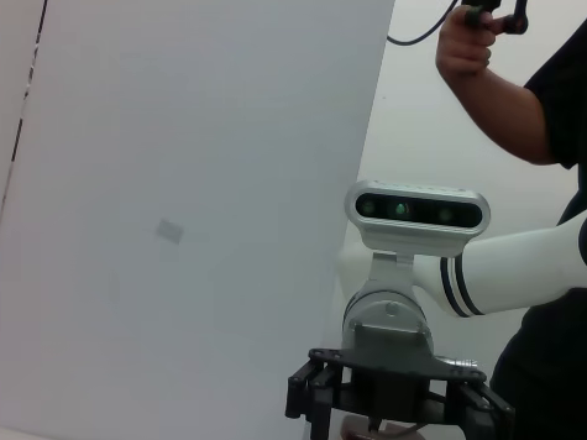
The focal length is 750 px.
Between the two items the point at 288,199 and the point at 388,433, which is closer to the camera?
the point at 288,199

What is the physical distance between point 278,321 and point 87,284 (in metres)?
0.233

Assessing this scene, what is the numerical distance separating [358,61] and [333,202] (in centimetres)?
16.9

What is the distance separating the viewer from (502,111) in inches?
42.15

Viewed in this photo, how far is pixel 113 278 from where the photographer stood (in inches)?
35.03

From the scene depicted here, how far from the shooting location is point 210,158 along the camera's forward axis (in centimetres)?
89.1

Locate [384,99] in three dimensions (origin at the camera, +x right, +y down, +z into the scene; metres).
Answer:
(0.290, -0.383, 2.407)

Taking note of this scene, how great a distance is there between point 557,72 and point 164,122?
0.570m

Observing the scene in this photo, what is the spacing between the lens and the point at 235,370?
0.878m

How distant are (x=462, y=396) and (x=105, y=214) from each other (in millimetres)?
589

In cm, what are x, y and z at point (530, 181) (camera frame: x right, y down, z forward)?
(73.6, -12.1, 237.9)

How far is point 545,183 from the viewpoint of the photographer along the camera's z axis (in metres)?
2.376

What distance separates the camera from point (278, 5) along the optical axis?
897 mm

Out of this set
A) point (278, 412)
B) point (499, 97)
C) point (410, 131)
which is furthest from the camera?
point (410, 131)

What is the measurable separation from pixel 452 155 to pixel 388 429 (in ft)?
3.164

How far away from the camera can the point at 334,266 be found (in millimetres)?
879

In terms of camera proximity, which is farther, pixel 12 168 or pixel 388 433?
pixel 388 433

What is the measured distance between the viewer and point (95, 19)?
2.970ft

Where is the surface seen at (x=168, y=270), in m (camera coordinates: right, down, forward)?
(-0.148, 0.059, 0.887)

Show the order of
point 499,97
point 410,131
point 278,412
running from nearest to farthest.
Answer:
point 278,412 < point 499,97 < point 410,131

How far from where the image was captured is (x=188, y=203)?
0.890 m

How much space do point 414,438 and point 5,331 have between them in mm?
1925
